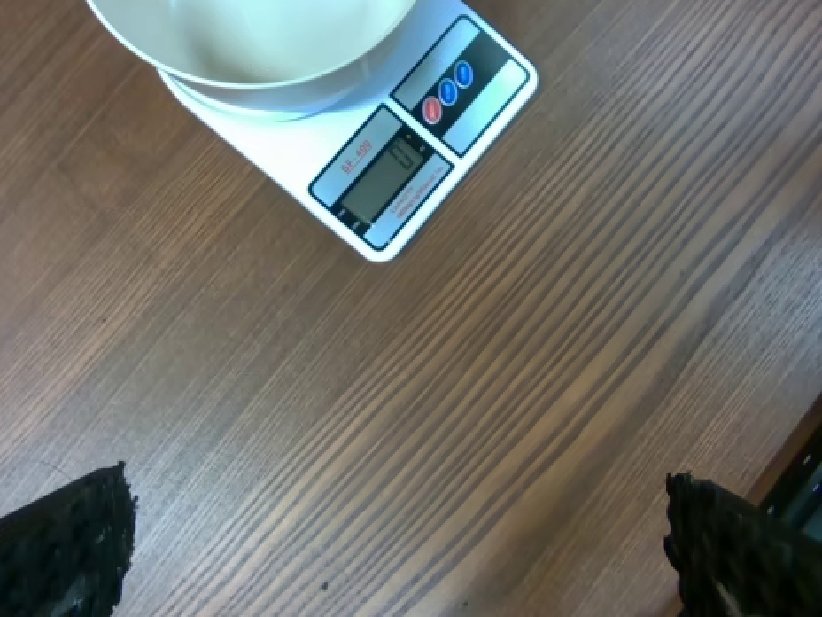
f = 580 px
how far from the scale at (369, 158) are the gripper tips right now
Use millimeters. Answer in JSON. -> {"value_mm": 258}
